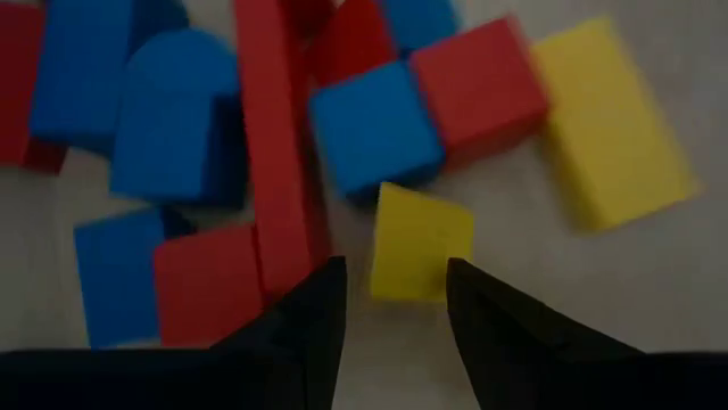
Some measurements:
**Let me know the depth of the small yellow plastic cube at <420, 242>. I need it in mm.**
Roughly 107 mm.

**Is the spot at pixel <496, 296> further back in the scene than the spot at pixel <314, 185>? (Y/N)**
N

**How far is the spot at pixel <92, 318> from me, looking through this camera? I need it in mm.**
112 mm from the camera.

**Tell me: the spot at pixel <71, 333> or the spot at pixel <530, 82>, which is nearer the camera?**
Should be the spot at pixel <530, 82>.

**Order the spot at pixel <407, 30> and the spot at pixel <21, 190> by distance to the camera: which is closest?**
the spot at pixel <407, 30>

**Tell me the distance between the spot at pixel <314, 185> and the small yellow plastic cube at <420, 242>. I need it in mm.**
Estimated: 40 mm.

